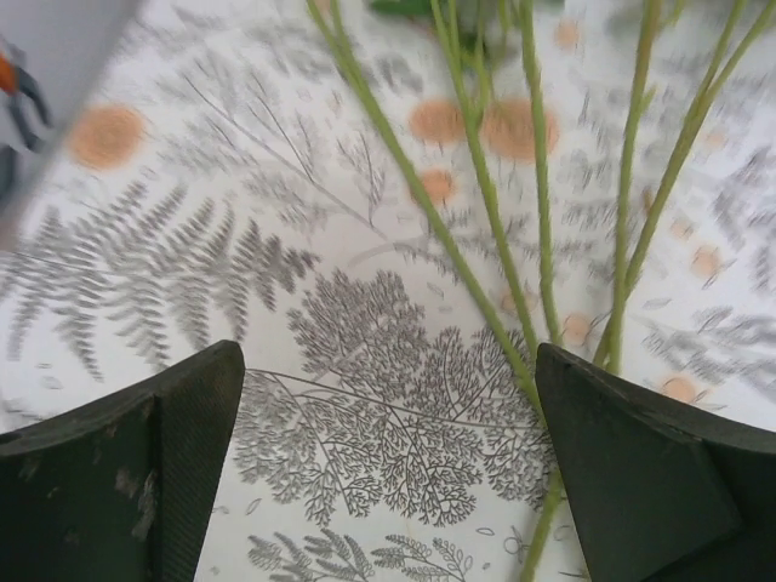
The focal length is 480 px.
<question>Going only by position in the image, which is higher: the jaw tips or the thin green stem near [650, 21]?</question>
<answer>The thin green stem near [650, 21]</answer>
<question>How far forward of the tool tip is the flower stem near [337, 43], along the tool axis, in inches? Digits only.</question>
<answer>7.6</answer>
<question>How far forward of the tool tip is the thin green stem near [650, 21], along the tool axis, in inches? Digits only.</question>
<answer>7.5</answer>
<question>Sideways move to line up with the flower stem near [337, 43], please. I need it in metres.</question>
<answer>0.029 left</answer>
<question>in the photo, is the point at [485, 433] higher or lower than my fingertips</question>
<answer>Lower</answer>
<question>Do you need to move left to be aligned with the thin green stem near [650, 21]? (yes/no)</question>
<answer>No</answer>
